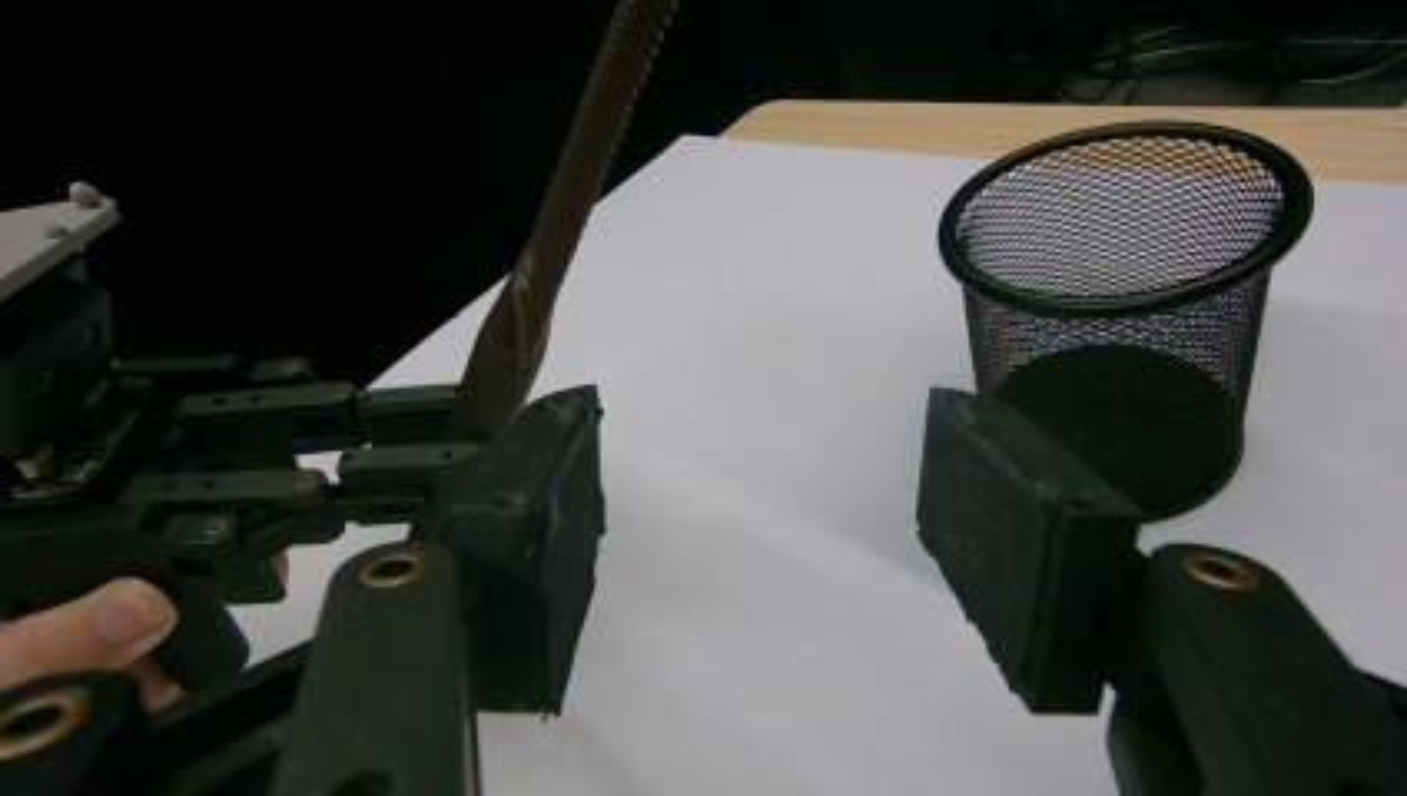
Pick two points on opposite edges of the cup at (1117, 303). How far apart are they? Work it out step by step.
Physical size ~ 8.8 cm
Opposite edges: (939, 251), (1255, 343)
Apparent size = sqrt((1255 - 939)**2 + (343 - 251)**2) = 329 px
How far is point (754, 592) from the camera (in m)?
0.268
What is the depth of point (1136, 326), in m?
0.180
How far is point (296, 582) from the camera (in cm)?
36.4
